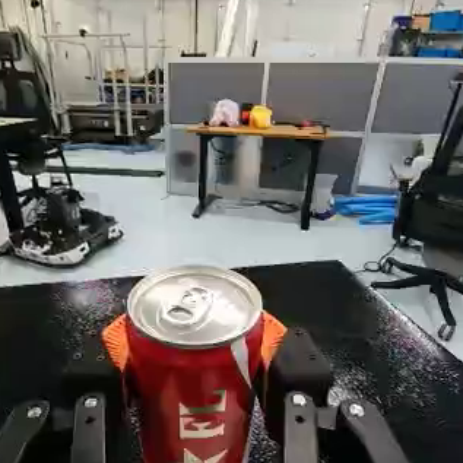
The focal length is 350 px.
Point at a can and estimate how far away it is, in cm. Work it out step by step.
Location: (193, 316)
Edge pixels: (132, 384), (251, 384)
Apparent span = 251 - 132 = 119 px
True span ≈ 5.0 cm
Distance = focal length · true span / apparent span = 350 · 5.0 / 119 = 14.7 cm
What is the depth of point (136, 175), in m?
4.144
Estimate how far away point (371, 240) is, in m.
2.561
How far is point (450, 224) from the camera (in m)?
1.591
